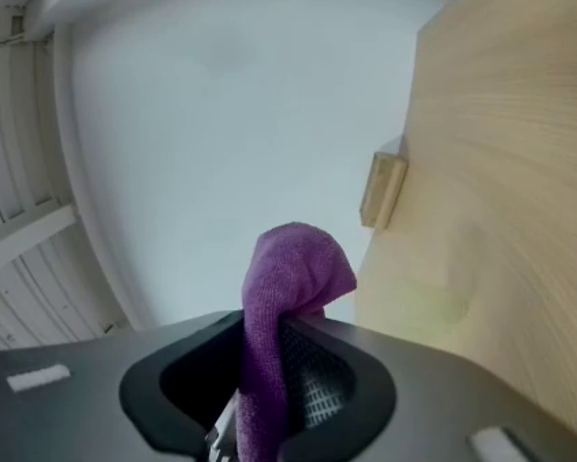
Going straight from the spot at pixel (304, 33) to the cloth at (289, 276) covers 0.734 m.
Going straight from the spot at pixel (378, 264) to the spot at pixel (126, 312) covers 2.142 m.
Going straight from the spot at pixel (107, 160) to the spot at pixel (181, 186) covers 0.565 m.
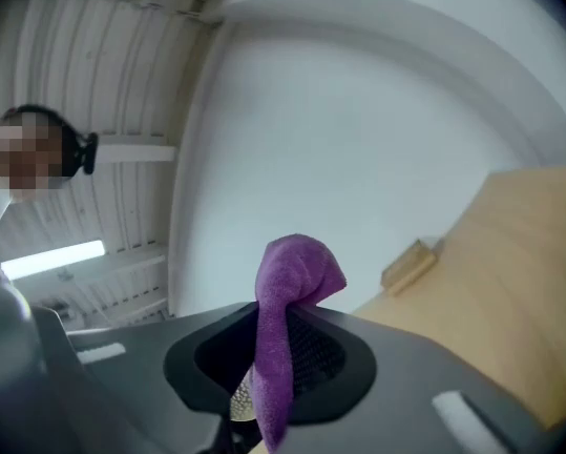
Going straight from the cloth at (289, 275) to the spot at pixel (346, 172) covers 0.678 m.
Going straight from the spot at pixel (351, 195) to the spot at pixel (151, 314) covers 5.114 m.
Going straight from the spot at pixel (356, 233) to the spot at pixel (171, 148) covers 1.619 m.
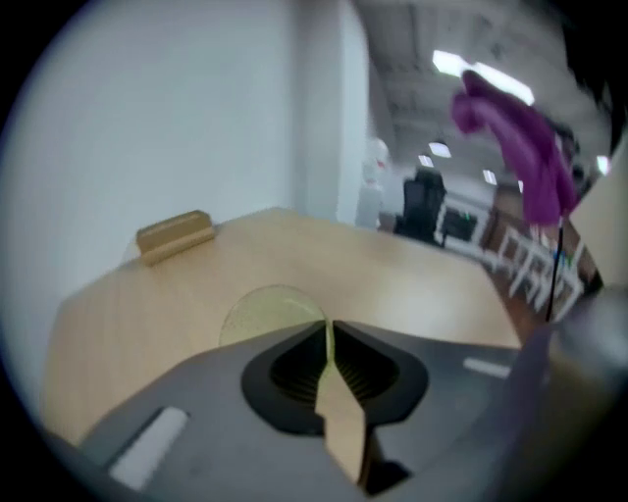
Going straight from the spot at pixel (318, 262) to the spot at pixel (421, 181) covers 1.618 m.
Going straight from the spot at pixel (243, 145) to the spot at pixel (238, 266) covers 0.513 m.
Going straight from the spot at pixel (324, 286) to the spot at pixel (195, 184) covers 0.531 m.
